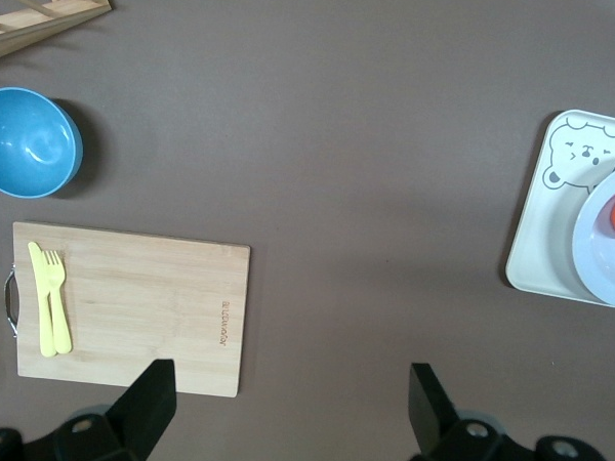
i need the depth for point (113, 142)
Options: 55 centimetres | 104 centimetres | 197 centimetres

55 centimetres

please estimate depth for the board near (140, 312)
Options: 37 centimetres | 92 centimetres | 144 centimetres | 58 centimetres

58 centimetres

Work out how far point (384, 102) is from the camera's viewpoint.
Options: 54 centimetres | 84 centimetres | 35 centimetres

54 centimetres

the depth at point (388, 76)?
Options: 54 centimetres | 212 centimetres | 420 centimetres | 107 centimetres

54 centimetres

